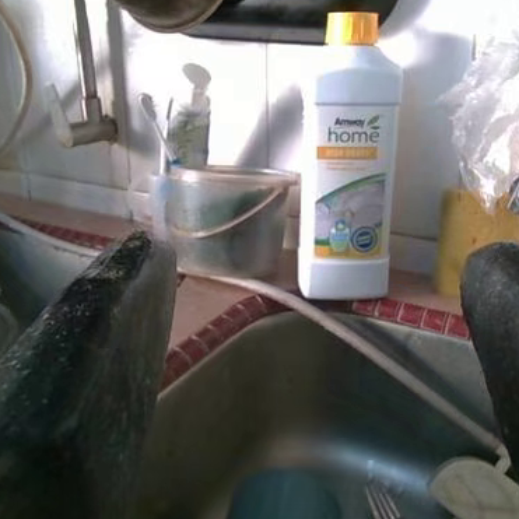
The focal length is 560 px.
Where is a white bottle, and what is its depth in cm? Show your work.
Location: (354, 102)
Endpoints: (339, 299), (359, 13)
Size in the image = sqrt((359 - 339)^2 + (299 - 13)^2) = 287 px
True size: about 22.8 cm
Distance from the camera = focal length * true size / size in the image = 560 * 22.8 / 287 = 44.5 cm
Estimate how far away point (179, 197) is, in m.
0.493
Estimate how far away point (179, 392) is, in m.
0.389
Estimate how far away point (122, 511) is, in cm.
7.2
